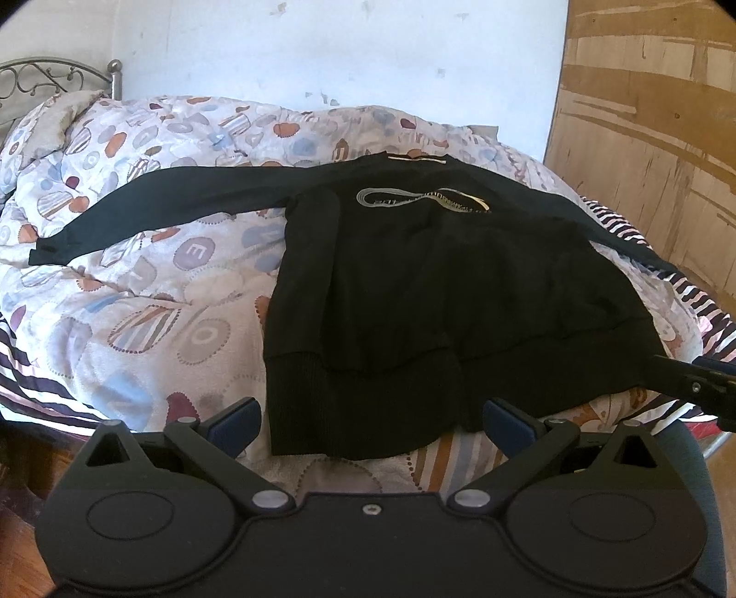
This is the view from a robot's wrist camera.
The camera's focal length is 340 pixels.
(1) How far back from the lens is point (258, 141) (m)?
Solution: 0.655m
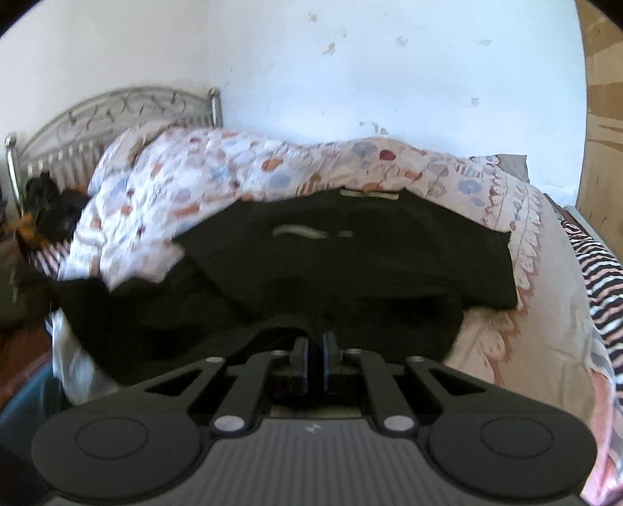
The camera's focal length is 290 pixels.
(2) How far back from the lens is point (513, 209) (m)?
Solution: 0.490m
